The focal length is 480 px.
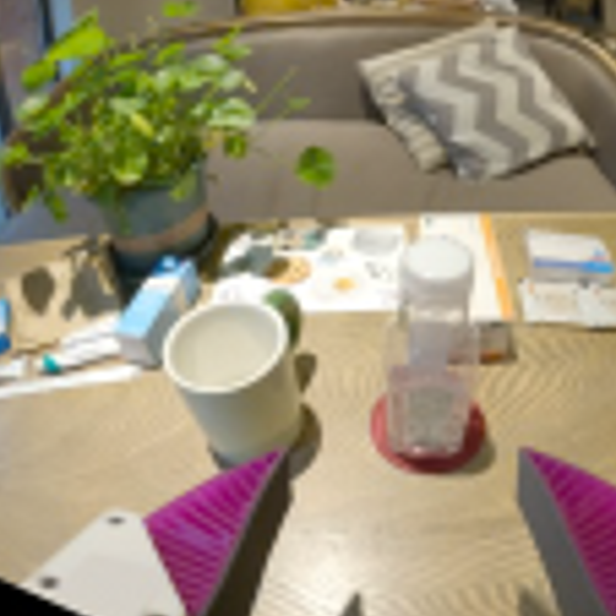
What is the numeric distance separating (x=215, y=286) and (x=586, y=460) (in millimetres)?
398

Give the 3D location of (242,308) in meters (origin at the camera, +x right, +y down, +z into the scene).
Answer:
(-0.047, 0.000, 0.342)

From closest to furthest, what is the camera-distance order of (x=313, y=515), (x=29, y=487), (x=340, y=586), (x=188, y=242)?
(x=340, y=586), (x=313, y=515), (x=29, y=487), (x=188, y=242)

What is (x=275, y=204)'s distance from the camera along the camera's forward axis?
1.040 m

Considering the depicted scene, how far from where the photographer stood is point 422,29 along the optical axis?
1.194 meters

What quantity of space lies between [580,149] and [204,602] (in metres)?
1.321

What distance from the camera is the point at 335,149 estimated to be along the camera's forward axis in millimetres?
1190

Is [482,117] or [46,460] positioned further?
[482,117]

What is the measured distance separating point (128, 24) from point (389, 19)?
1.267 meters

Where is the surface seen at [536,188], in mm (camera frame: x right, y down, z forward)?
(527, -280, 995)

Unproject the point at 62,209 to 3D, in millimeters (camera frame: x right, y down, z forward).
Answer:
(-260, -94, 439)

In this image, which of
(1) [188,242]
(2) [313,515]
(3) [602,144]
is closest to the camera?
(2) [313,515]

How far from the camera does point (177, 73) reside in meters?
0.394

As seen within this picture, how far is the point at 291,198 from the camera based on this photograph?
1.052 meters

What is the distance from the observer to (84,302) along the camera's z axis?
0.495 metres

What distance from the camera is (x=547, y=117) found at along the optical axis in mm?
1024

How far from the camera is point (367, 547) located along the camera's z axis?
0.288 meters

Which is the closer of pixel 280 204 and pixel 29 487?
pixel 29 487

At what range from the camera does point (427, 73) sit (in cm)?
109.4

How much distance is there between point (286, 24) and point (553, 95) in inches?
32.47

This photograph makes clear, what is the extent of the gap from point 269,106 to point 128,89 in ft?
3.328

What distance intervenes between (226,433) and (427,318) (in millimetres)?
159

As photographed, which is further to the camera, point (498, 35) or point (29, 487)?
point (498, 35)
